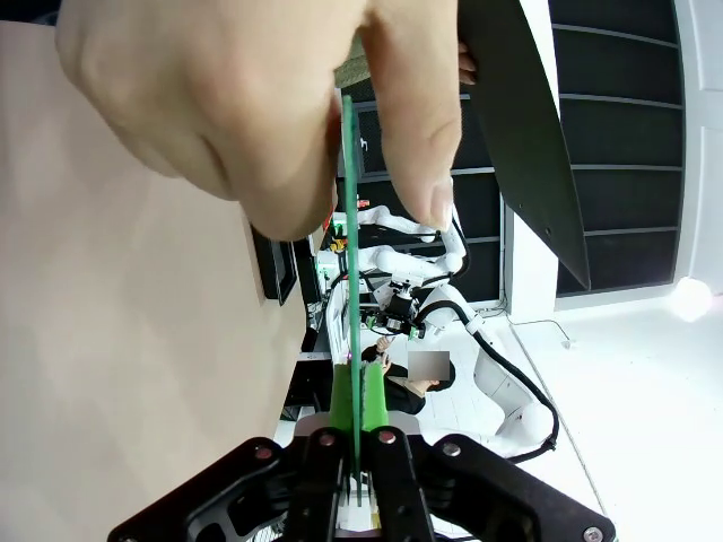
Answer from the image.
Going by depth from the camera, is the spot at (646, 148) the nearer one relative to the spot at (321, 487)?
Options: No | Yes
No
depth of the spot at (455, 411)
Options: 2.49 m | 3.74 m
3.74 m
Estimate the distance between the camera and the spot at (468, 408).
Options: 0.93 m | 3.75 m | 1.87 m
3.75 m
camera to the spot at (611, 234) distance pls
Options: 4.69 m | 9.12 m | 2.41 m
4.69 m
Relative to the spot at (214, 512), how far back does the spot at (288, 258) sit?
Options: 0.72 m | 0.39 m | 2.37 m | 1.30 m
0.72 m
